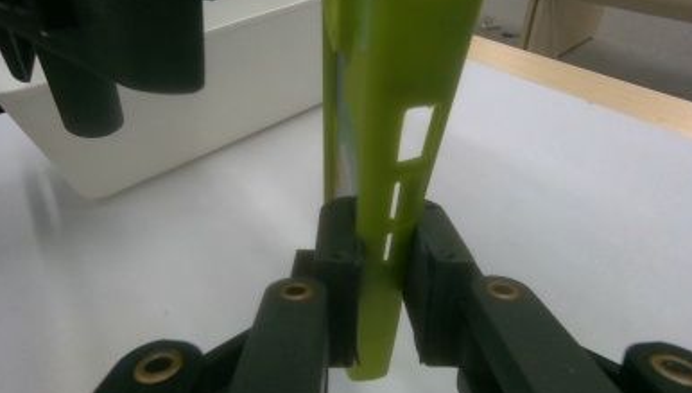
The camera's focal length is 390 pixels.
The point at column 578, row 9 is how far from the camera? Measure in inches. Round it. About 68 inches.
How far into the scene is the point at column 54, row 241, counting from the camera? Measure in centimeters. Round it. About 26 centimeters.
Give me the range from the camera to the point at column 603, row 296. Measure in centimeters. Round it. About 20 centimeters.
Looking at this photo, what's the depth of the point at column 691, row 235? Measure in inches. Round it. About 9 inches.
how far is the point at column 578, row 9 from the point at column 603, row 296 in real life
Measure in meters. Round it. About 1.96 meters.
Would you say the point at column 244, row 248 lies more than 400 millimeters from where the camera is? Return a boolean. False
